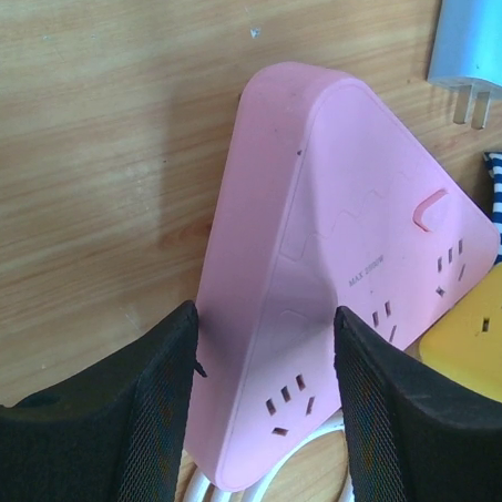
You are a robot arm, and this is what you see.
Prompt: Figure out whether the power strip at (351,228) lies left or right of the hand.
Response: right

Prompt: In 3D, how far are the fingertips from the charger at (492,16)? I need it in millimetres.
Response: 141 millimeters

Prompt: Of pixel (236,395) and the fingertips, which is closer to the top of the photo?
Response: the fingertips

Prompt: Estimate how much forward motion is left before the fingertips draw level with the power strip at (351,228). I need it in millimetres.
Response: 14 millimeters

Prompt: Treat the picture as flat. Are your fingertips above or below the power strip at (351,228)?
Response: below

